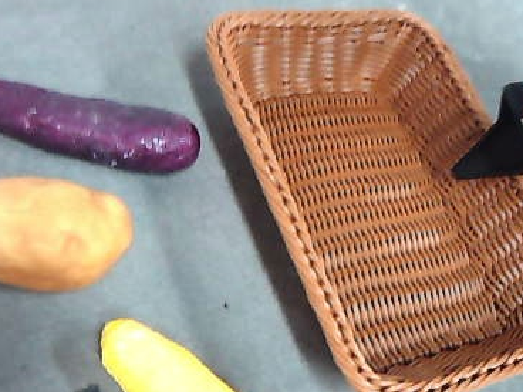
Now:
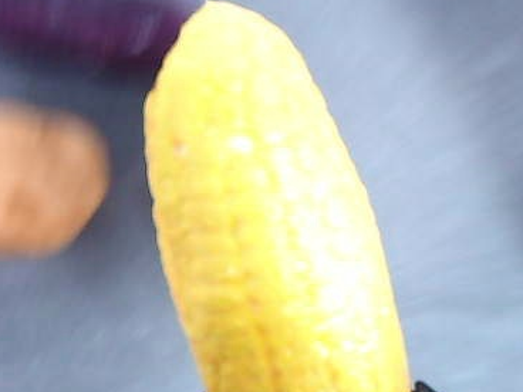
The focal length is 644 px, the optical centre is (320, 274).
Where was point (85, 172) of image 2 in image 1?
[120, 223]
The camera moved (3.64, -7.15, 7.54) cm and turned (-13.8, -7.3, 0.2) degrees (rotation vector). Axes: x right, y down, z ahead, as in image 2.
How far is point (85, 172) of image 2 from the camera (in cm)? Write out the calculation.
Match in image 1: (120, 223)
Lens distortion: small
Without the rotation = (120, 223) rotated by (13.8, 7.3, -0.2) degrees = (199, 65)
Disparity in x = 199 − 85 = 114 px
Pixels from centre = 199 − 320 = -121 px
Depth = (focal length × move right − pixels from centre × move ahead) ÷ disparity = (644 × 3.64 − (-121) × 7.54) ÷ 114 = (2344.16 − (-912.34)) ÷ 114 = 3256.5 ÷ 114 = 28.6 cm
